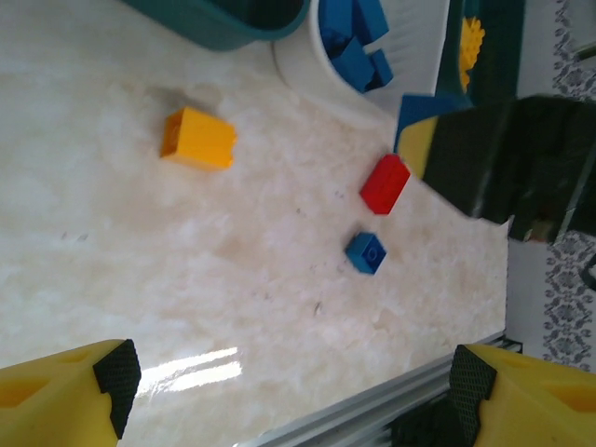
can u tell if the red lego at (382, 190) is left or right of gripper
right
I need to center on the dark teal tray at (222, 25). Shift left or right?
left
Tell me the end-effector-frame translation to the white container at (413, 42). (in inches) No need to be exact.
5 in right / 3 in up / 14 in forward
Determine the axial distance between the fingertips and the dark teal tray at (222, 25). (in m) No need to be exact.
0.18 m
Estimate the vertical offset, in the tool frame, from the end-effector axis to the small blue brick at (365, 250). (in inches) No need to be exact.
4 in down
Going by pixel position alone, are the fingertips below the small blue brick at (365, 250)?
yes
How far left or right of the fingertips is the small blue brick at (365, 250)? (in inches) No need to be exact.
3 in right
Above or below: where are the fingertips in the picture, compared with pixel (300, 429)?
above
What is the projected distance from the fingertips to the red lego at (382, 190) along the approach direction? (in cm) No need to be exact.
29 cm
